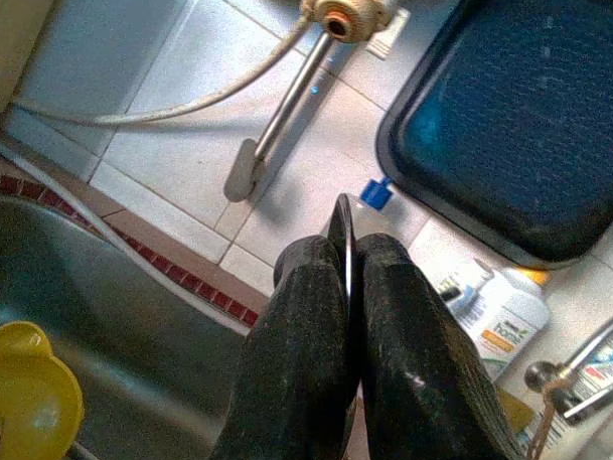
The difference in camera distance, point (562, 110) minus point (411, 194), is -7.9 centimeters.
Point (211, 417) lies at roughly 44.4 centimeters from the camera.
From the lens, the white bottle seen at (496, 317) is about 42.8 centimeters away.
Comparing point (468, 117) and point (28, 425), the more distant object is point (468, 117).
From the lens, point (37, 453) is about 30.3 centimeters away.
